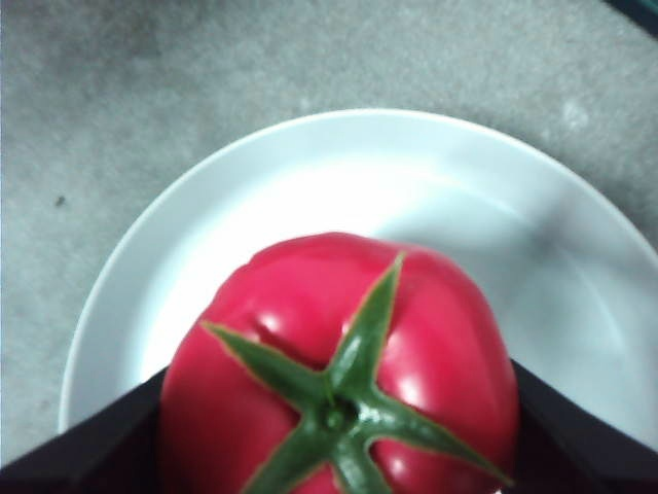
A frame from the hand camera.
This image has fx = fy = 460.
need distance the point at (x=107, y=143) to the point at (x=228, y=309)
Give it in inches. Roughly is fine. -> 5 inches
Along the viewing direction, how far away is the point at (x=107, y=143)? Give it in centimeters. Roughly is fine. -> 18 centimeters
